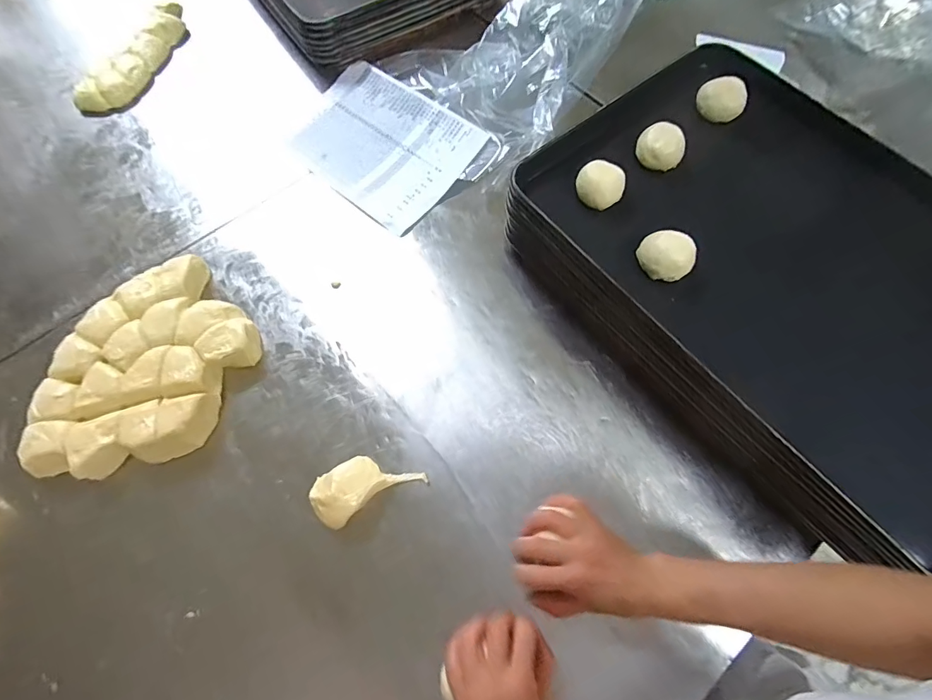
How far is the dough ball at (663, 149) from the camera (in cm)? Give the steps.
Opposite edges: (660, 121), (660, 172)
Real span ~ 6.4 cm
Span in pixels = 172 - 121 = 51 px
Focal length ~ 440 px
Depth = focal length * real span / span in pixels = 440 * 6.4 / 51 = 55.2 cm
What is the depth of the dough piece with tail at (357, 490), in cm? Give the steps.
Opposite edges: (324, 524), (423, 472)
Real span ~ 12.3 cm
Span in pixels = sqrt((423 - 324)**2 + (524 - 472)**2) = 112 px
Depth = focal length * real span / span in pixels = 440 * 12.3 / 112 = 48.3 cm
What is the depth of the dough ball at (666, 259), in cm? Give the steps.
Opposite edges: (635, 254), (697, 254)
Real span ~ 7.0 cm
Span in pixels = 697 - 635 = 62 px
Depth = focal length * real span / span in pixels = 440 * 7.0 / 62 = 49.7 cm
